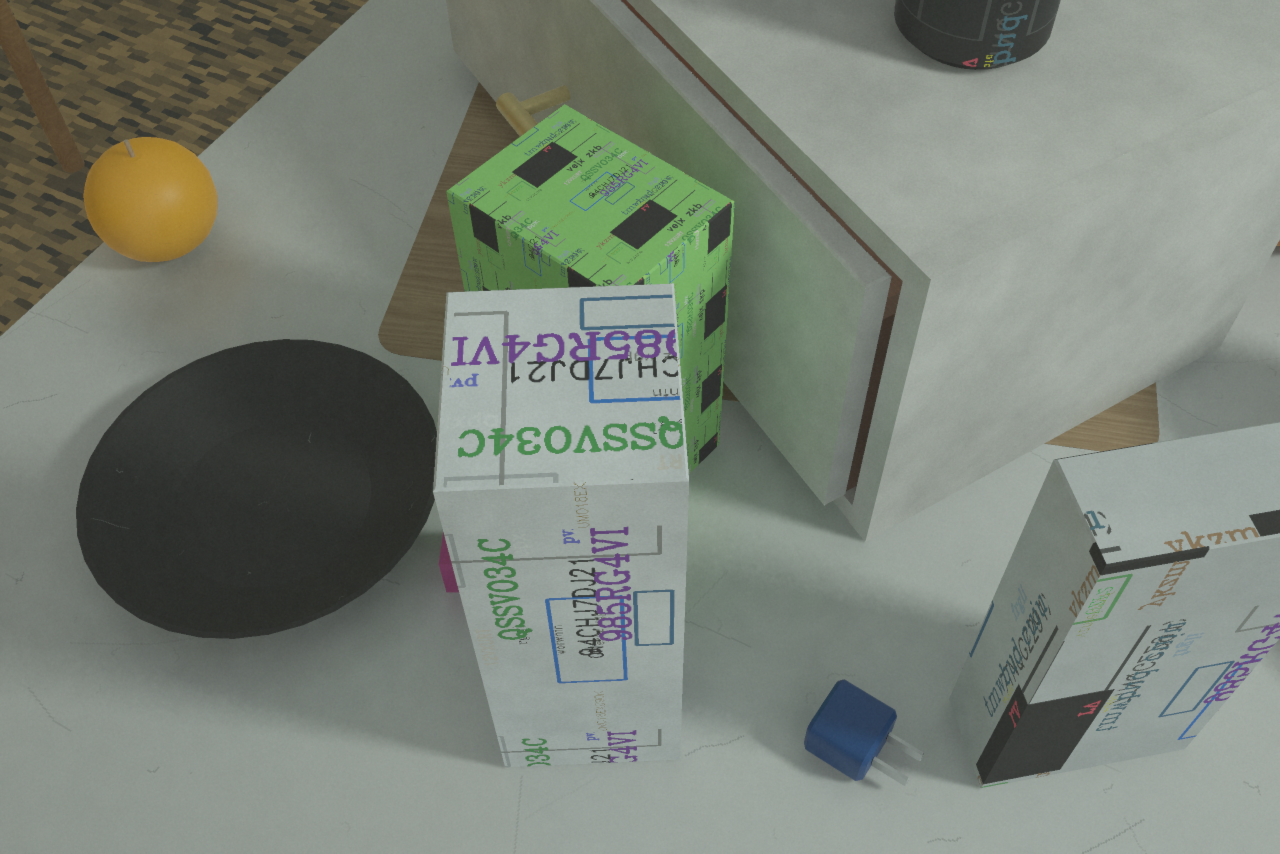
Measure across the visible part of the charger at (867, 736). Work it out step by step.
Physical span ≈ 3.2 cm
Endpoints: (845, 774), (887, 705)
Span in pixels = √((887 − 845)² + (774 − 705)²) = 81 px
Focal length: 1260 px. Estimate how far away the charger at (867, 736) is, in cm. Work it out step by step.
Depth = focal length × physical span / span in pixels = 1260 × 3.2 / 81 = 49.8 cm
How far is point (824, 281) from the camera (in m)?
0.49
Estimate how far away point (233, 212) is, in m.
0.72
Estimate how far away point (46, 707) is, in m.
0.55
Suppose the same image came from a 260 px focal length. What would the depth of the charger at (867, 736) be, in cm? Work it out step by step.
Depth = focal length × physical span / span in pixels = 260 × 3.2 / 81 = 10.3 cm
